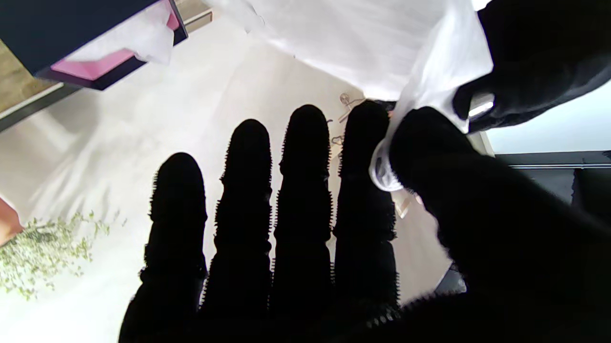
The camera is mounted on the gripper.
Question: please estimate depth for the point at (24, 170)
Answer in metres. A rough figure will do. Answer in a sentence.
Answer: The camera sees the point at (24, 170) at a depth of 0.45m.

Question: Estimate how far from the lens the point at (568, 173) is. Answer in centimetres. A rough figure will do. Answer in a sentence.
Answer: The point at (568, 173) is at a depth of 218cm.

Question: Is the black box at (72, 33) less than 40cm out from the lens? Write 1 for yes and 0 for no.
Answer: 1

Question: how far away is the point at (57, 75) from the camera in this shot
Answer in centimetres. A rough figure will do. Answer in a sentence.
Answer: The camera sees the point at (57, 75) at a depth of 23cm.

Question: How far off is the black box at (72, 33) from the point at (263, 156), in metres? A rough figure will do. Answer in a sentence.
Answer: Going straight from the point at (263, 156) to the black box at (72, 33) covers 0.21m.

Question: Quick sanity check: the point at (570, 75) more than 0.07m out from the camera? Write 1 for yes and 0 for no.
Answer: 1

